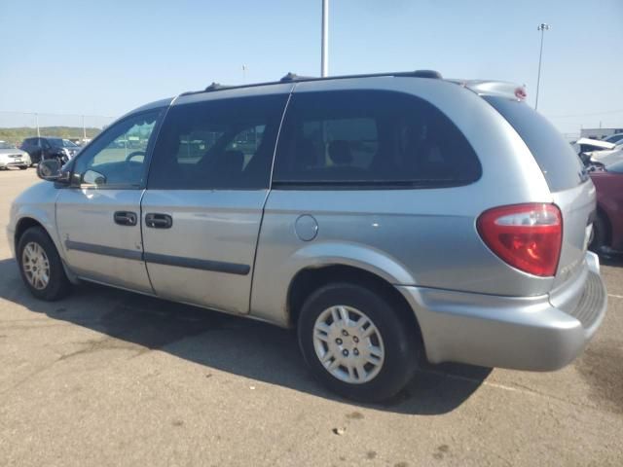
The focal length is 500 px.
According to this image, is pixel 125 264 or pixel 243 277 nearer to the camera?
pixel 243 277

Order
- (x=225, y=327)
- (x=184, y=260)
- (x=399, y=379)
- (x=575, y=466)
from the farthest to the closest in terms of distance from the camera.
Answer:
(x=225, y=327) → (x=184, y=260) → (x=399, y=379) → (x=575, y=466)

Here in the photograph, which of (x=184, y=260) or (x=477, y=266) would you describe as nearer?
(x=477, y=266)

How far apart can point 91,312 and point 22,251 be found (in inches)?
41.6

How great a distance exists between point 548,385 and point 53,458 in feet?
9.28

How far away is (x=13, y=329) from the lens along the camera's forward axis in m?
4.12

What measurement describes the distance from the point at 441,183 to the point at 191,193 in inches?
68.8

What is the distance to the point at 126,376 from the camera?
3291mm

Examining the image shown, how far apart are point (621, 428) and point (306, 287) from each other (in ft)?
6.15

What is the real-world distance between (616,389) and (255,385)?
87.4 inches

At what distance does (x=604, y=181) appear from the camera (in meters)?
6.00

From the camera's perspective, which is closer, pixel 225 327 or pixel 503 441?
pixel 503 441

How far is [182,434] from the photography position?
2.66m

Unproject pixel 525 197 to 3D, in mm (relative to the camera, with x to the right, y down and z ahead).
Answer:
(1017, -174, 2398)

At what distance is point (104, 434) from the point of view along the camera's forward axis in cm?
266

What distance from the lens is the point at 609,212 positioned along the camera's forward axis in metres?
5.94

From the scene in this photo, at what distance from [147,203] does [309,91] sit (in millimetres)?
1458

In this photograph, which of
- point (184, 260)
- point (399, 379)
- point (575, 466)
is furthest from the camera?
point (184, 260)

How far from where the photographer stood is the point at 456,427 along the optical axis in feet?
8.87

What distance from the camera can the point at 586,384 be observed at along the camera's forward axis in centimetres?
315

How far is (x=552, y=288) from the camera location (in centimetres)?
249

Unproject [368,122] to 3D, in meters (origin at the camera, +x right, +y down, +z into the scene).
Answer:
(0.33, -0.64, 2.88)

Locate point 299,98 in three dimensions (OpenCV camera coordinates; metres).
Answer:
(-0.08, -0.85, 3.18)
